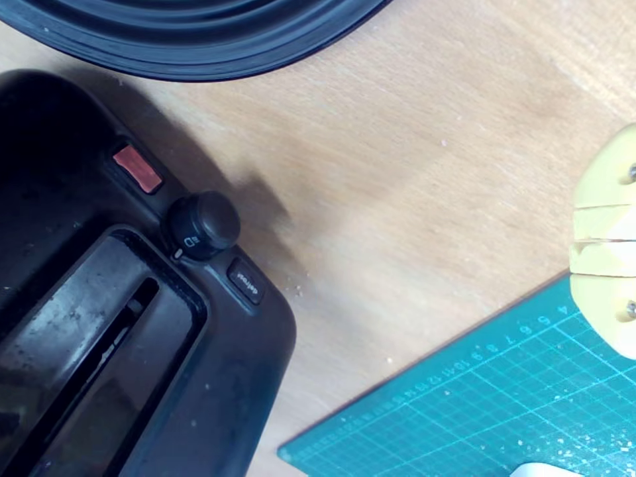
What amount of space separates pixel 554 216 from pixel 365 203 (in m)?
0.103

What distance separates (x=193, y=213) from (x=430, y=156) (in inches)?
5.09

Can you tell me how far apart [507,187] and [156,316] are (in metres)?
0.194

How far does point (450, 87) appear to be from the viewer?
0.246 m

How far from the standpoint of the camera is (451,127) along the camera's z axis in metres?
0.258

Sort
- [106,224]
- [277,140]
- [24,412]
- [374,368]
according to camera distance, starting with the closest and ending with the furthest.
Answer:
[24,412], [106,224], [277,140], [374,368]

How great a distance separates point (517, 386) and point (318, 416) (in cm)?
18.7

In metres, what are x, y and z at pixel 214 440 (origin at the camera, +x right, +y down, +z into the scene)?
(-0.052, 0.101, 0.247)

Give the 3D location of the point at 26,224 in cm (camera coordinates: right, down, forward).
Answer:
(-12.2, -0.6, 20.7)

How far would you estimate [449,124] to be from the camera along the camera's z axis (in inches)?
10.11

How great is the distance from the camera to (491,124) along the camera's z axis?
251mm

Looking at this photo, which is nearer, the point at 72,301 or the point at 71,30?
the point at 72,301

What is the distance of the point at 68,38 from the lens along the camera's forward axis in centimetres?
27.5

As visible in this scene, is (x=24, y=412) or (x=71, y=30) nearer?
(x=24, y=412)

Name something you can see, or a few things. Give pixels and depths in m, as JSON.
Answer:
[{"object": "small red button", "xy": [136, 167], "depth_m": 0.255}]

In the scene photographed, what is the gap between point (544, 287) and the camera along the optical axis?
304mm

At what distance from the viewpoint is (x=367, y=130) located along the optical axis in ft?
0.891

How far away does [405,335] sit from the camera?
14.34 inches
